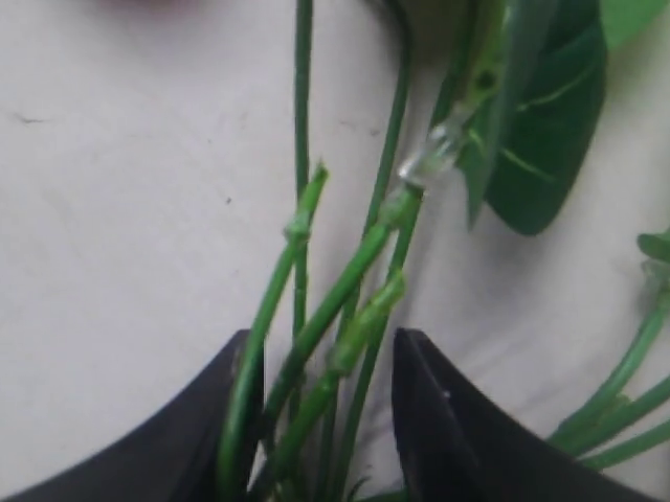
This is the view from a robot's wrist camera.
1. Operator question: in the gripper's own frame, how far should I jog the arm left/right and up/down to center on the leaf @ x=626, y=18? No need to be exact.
right: 6 cm and up: 8 cm
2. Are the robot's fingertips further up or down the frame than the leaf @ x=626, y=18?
down
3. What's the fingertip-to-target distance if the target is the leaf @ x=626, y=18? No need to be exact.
10 cm
